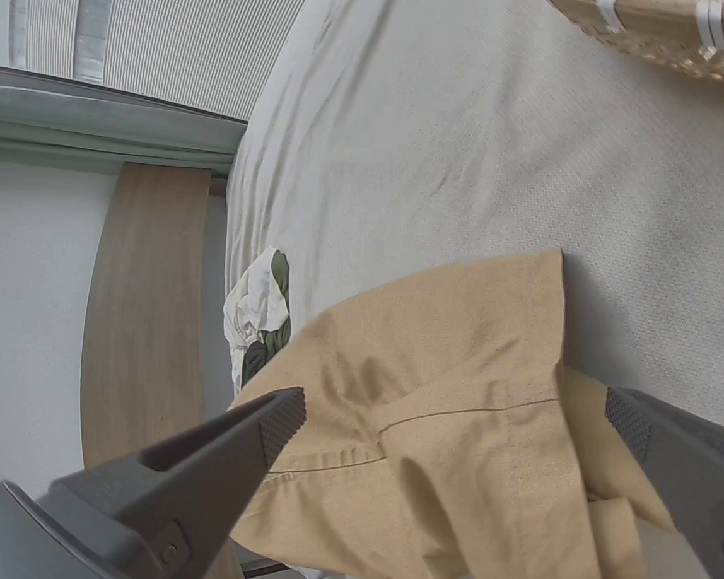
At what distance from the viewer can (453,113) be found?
22.8 centimetres

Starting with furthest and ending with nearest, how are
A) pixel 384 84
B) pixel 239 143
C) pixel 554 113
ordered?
pixel 239 143 > pixel 384 84 > pixel 554 113

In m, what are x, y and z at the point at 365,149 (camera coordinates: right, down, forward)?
(-0.001, -0.156, 0.353)

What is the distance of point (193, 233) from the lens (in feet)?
4.11

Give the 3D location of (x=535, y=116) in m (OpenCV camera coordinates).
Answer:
(0.103, -0.105, 0.162)

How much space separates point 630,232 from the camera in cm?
11.9

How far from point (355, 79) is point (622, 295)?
0.41 metres

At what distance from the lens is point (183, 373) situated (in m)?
1.03

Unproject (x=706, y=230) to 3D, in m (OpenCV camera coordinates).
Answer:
(0.143, -0.019, 0.087)

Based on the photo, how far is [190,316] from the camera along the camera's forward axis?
1118 millimetres

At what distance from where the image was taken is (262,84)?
1153 millimetres

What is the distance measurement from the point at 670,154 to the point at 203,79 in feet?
4.81

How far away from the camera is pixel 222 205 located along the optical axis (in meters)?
1.45

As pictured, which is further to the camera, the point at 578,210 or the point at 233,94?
the point at 233,94

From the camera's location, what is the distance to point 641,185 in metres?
0.11

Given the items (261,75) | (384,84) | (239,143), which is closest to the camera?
(384,84)

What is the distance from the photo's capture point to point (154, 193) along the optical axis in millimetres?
1248

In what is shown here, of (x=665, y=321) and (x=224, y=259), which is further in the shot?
(x=224, y=259)

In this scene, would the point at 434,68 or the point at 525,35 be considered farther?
the point at 434,68

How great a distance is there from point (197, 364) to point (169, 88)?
40.21 inches

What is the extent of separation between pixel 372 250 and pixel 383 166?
0.281 feet

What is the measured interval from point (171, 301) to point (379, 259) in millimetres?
1039

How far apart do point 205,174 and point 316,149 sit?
1.14 metres
